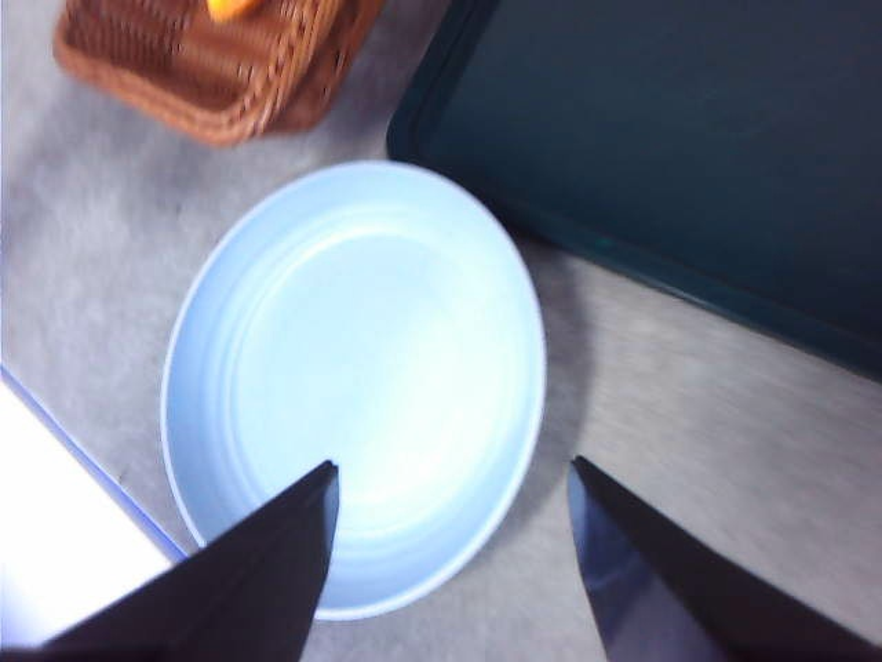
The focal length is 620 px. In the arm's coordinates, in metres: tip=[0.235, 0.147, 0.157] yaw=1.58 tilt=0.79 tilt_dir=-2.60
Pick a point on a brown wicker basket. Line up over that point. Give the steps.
Brown wicker basket: at (132, 54)
Going straight down, the gripper lands at: (612, 497)
Error right in the image: about -0.261 m
Error up in the image: about 0.258 m
Image right, in the arm's axes = (cos(yaw), sin(yaw)) = (cos(1.58), sin(1.58)) = (-0.009, 1.000)
Image up, in the arm's axes = (-sin(yaw), cos(yaw)) = (-1.000, -0.009)
Move = error right * image right + error up * image up = -0.261 * (-0.009, 1.000) + 0.258 * (-1.000, -0.009) = (-0.256, -0.263) m
Goal = tip + move = (0.235, 0.147) + (-0.256, -0.263) = (-0.021, -0.116) m
Length of the move = sqrt((-0.256)^2 + (-0.263)^2) = 0.367 m
Lined up already (within 0.02 m)? 0.367 >= 0.02, so no
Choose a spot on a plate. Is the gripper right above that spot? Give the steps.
Plate: at (360, 324)
Going straight down, the gripper lands at: (612, 497)
Error right in the image: about -0.115 m
Error up in the image: about 0.081 m
Image right, in the arm's axes = (cos(yaw), sin(yaw)) = (cos(1.58), sin(1.58)) = (-0.009, 1.000)
Image up, in the arm's axes = (-sin(yaw), cos(yaw)) = (-1.000, -0.009)
Move = error right * image right + error up * image up = -0.115 * (-0.009, 1.000) + 0.081 * (-1.000, -0.009) = (-0.080, -0.116) m
Goal = tip + move = (0.235, 0.147) + (-0.080, -0.116) = (0.155, 0.031) m
Length of the move = sqrt((-0.080)^2 + (-0.116)^2) = 0.141 m
Lined up (within 0.02 m)? 0.141 >= 0.02, so no
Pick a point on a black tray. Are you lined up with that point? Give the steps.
Black tray: at (686, 144)
Going straight down, the gripper lands at: (612, 497)
Error right in the image: about 0.040 m
Error up in the image: about 0.137 m
Image right, in the arm's axes = (cos(yaw), sin(yaw)) = (cos(1.58), sin(1.58)) = (-0.009, 1.000)
Image up, in the arm's axes = (-sin(yaw), cos(yaw)) = (-1.000, -0.009)
Move = error right * image right + error up * image up = 0.040 * (-0.009, 1.000) + 0.137 * (-1.000, -0.009) = (-0.137, 0.039) m
Goal = tip + move = (0.235, 0.147) + (-0.137, 0.039) = (0.098, 0.186) m
Length of the move = sqrt((-0.137)^2 + 0.039^2) = 0.142 m
Lined up (within 0.02 m)? 0.142 >= 0.02, so no
